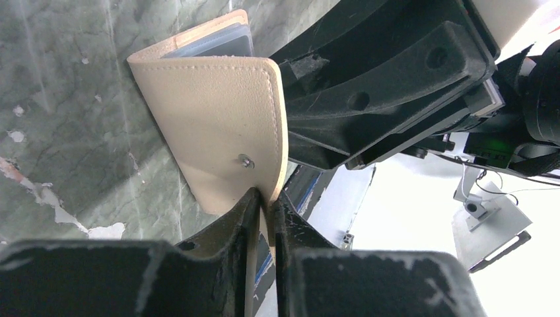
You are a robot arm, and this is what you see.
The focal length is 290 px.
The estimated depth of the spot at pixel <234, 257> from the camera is 6.8 centimetres.
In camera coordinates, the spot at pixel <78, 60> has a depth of 10.8 centimetres.
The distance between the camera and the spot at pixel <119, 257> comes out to 3.3 centimetres.
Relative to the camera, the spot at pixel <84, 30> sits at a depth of 10.6 centimetres.
